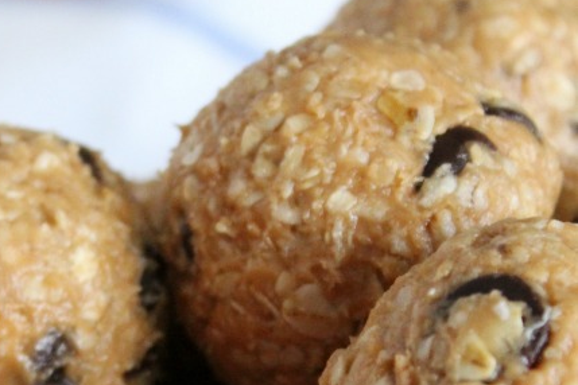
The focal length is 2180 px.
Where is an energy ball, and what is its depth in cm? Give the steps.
Position in the image: (332, 198)
Endpoints: (183, 319), (477, 82)
Apparent size = sqrt((477 - 183)**2 + (319 - 82)**2) = 378 px
Physical size ~ 3.6 cm
Distance = focal length * physical size / apparent size = 2180 * 3.6 / 378 = 20.8 cm
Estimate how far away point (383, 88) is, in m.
0.207
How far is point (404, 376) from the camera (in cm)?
18.4
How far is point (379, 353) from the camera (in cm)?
18.7
